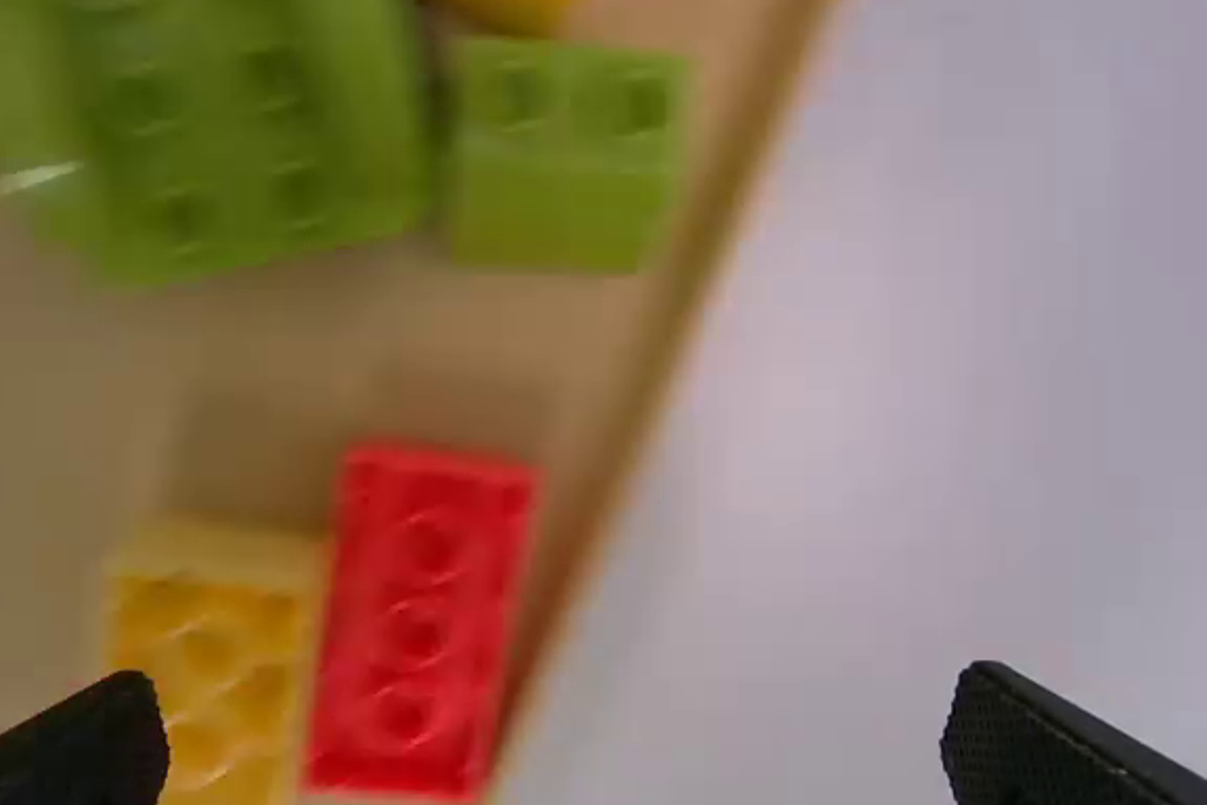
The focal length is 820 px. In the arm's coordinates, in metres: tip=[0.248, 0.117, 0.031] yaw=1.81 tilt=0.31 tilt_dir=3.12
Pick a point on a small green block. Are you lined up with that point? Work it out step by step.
Small green block: at (568, 160)
Where the gripper would land: (532, 557)
Error right in the image: about 0.005 m
Error up in the image: about 0.067 m
Image right, in the arm's axes = (cos(yaw), sin(yaw)) = (cos(1.81), sin(1.81)) = (-0.237, 0.972)
Image up, in the arm's axes = (-sin(yaw), cos(yaw)) = (-0.972, -0.237)
Move = error right * image right + error up * image up = 0.005 * (-0.237, 0.972) + 0.067 * (-0.972, -0.237) = (-0.066, -0.011) m
Target = tip + move = (0.248, 0.117) + (-0.066, -0.011) = (0.182, 0.106) m
Length of the move = sqrt((-0.066)^2 + (-0.011)^2) = 0.067 m
Lined up (within 0.02 m)? 0.067 >= 0.02, so no
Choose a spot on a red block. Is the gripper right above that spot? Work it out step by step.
Red block: at (424, 617)
Where the gripper would land: (532, 557)
Error right in the image: about -0.019 m
Error up in the image: about -0.011 m
Image right, in the arm's axes = (cos(yaw), sin(yaw)) = (cos(1.81), sin(1.81)) = (-0.237, 0.972)
Image up, in the arm's axes = (-sin(yaw), cos(yaw)) = (-0.972, -0.237)
Move = error right * image right + error up * image up = -0.019 * (-0.237, 0.972) + (-0.011) * (-0.972, -0.237) = (0.015, -0.016) m
Target = tip + move = (0.248, 0.117) + (0.015, -0.016) = (0.263, 0.101) m
Length of the move = sqrt(0.015^2 + (-0.016)^2) = 0.022 m
Lined up (within 0.02 m)? 0.022 >= 0.02, so no
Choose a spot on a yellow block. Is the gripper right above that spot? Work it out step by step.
Yellow block: at (212, 692)
Where the gripper would land: (532, 557)
Error right in the image: about -0.054 m
Error up in the image: about -0.017 m
Image right, in the arm's axes = (cos(yaw), sin(yaw)) = (cos(1.81), sin(1.81)) = (-0.237, 0.972)
Image up, in the arm's axes = (-sin(yaw), cos(yaw)) = (-0.972, -0.237)
Move = error right * image right + error up * image up = -0.054 * (-0.237, 0.972) + (-0.017) * (-0.972, -0.237) = (0.029, -0.048) m
Target = tip + move = (0.248, 0.117) + (0.029, -0.048) = (0.277, 0.069) m
Length of the move = sqrt(0.029^2 + (-0.048)^2) = 0.056 m
Lined up (within 0.02 m)? 0.056 >= 0.02, so no
